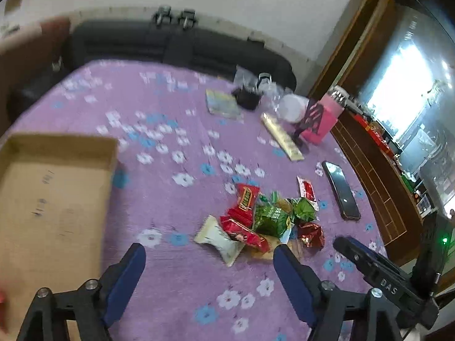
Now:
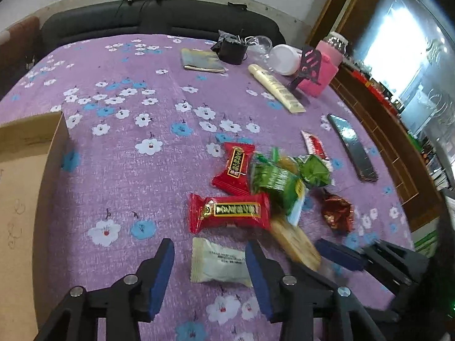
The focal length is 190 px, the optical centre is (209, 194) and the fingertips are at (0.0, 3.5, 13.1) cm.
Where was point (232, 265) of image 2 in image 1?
[238, 268]
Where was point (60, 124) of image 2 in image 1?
[114, 149]
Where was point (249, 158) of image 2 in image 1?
[255, 197]
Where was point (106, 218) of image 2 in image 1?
[150, 228]
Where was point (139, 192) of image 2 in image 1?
[176, 212]
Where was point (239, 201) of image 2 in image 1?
[246, 227]
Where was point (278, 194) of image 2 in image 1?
[274, 223]
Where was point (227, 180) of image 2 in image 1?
[238, 212]
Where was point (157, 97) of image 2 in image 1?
[188, 138]
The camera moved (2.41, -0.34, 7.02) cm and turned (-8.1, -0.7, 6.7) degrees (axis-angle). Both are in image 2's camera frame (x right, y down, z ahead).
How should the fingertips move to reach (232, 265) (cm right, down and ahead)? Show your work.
Same point in image 1: (238, 268)
Lens distortion: too large to triangulate
Depth by eye ≈ 13.0 cm
Right of the camera ≈ 1.7 cm
Down from the camera ≈ 5.1 cm
From the fingertips = (right, down, depth) - fingertips = (1.7, 5.1, 13.0) - (0.0, 3.5, 13.1) = (1.7, 1.6, -0.1) cm
Between the fingers? maybe
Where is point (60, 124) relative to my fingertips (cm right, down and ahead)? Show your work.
Same point in image 1: (114, 149)
Lens distortion: too large to triangulate
Depth by eye ≈ 12.8 cm
Right of the camera ≈ -14.0 cm
Down from the camera ≈ -6.6 cm
From the fingertips = (right, down, depth) - fingertips = (-14.0, -6.6, 12.8) - (0.0, 3.5, 13.1) = (-14.0, -10.1, -0.3) cm
Between the fingers? no
